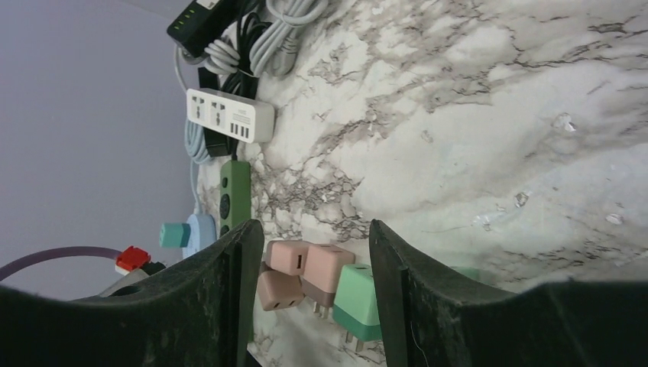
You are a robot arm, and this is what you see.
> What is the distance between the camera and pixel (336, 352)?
0.295 m
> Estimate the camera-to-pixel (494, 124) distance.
0.201 m
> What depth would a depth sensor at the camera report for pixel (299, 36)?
0.400 m
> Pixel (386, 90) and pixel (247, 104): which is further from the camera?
Pixel (247, 104)
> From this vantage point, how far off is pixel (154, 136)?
0.690 m
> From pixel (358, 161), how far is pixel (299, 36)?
0.199 m
